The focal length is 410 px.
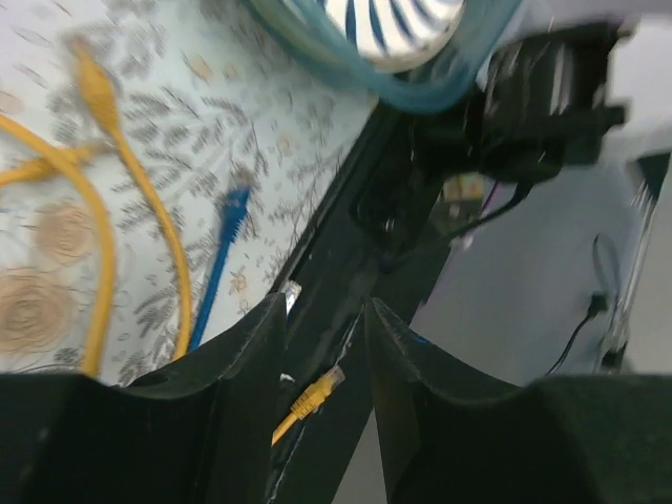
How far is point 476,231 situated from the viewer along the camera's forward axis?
409 millimetres

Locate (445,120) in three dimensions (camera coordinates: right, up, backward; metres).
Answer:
(0.088, 0.101, -0.306)

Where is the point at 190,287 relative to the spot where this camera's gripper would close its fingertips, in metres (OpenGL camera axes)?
(-0.079, 0.000, -0.093)

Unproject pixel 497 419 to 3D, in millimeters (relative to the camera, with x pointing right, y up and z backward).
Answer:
(18, -17, -43)

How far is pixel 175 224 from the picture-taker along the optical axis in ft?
0.78

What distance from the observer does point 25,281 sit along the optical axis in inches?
7.69

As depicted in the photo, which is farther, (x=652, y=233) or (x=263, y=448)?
(x=652, y=233)

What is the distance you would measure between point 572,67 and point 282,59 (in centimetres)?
17.7

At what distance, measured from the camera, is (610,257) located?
0.62m

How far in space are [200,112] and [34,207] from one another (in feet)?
0.34

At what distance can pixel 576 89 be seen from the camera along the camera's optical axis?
22.5 cm

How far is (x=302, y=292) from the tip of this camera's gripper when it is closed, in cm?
14.1

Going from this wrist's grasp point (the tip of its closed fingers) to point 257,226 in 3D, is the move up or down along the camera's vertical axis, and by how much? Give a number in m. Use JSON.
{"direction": "up", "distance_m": 0.037}

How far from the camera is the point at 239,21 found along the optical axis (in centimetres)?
25.9

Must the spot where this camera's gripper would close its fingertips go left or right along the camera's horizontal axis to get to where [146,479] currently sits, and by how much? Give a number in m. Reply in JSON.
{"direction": "left", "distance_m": 0.020}

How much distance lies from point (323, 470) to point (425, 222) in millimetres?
216

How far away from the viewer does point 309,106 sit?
11.46 inches

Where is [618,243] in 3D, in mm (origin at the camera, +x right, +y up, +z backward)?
(456, 20, -638)

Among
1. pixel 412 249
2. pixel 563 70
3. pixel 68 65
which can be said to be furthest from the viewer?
pixel 412 249

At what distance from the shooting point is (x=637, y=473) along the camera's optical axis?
0.095ft

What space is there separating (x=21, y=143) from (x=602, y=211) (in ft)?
2.24

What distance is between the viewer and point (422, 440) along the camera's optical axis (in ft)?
0.21

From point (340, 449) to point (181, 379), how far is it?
271 mm

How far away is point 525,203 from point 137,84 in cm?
41.1

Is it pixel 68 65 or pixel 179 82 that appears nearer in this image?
pixel 68 65

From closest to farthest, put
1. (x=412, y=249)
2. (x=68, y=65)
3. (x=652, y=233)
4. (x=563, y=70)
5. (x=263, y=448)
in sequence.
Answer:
(x=263, y=448), (x=68, y=65), (x=563, y=70), (x=412, y=249), (x=652, y=233)

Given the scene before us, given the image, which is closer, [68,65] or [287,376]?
[68,65]
